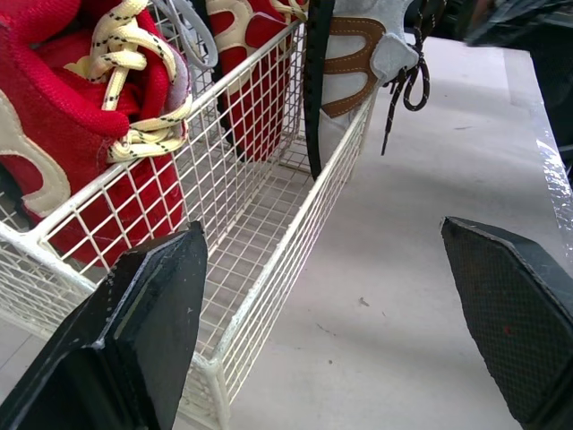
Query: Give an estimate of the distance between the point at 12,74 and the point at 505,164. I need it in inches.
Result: The real-world distance between the point at 12,74 and the point at 505,164 is approximately 16.7 inches.
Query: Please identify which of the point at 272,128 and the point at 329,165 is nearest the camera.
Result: Of the point at 272,128 and the point at 329,165, the one in front from the camera's view is the point at 329,165.
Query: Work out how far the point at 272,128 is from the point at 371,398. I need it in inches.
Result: Between the point at 272,128 and the point at 371,398, the distance is 8.6 inches.
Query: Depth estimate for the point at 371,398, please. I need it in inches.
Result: The distance between the lens and the point at 371,398 is 8.2 inches.
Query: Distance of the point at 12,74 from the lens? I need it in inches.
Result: The point at 12,74 has a depth from the camera of 3.8 inches.
